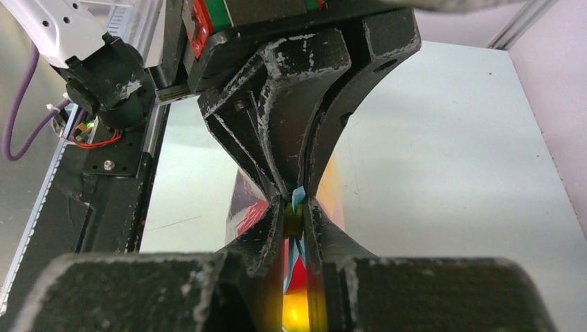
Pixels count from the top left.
| measured depth of the zipper seen at x=298, y=197 (metres) | 0.132 |
| measured depth of the spot at x=358, y=118 (metres) | 0.534 |
| distance from the spot at x=562, y=274 to the spot at x=413, y=75 (metres) | 0.421 |
| distant one of the spot at x=562, y=274, the spot at x=464, y=37 | spot at x=464, y=37 |
| true distance the spot at x=464, y=37 to the zipper seen at x=298, y=197 (metres) | 0.767 |
